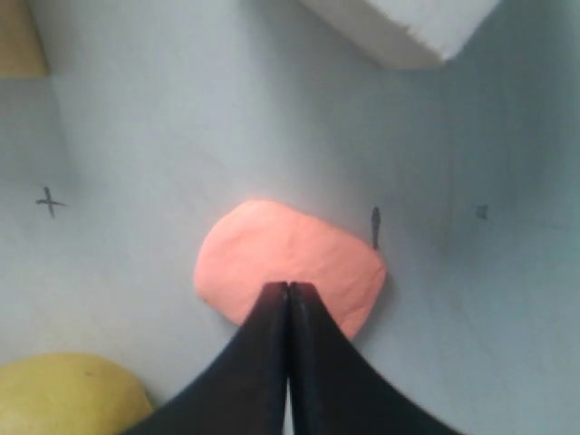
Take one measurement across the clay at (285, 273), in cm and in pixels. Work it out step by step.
Real span ≈ 5.4 cm
Endpoints: (204, 242), (371, 307)
Apparent span = √((371 − 204)² + (307 − 242)²) = 179 px
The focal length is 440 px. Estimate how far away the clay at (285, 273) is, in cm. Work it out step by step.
Depth = focal length × real span / apparent span = 440 × 5.4 / 179 = 13.3 cm
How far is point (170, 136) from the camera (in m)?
0.135
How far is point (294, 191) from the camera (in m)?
0.138
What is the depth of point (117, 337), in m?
0.155
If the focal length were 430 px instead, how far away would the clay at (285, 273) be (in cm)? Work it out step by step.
Depth = focal length × real span / apparent span = 430 × 5.4 / 179 = 13.0 cm
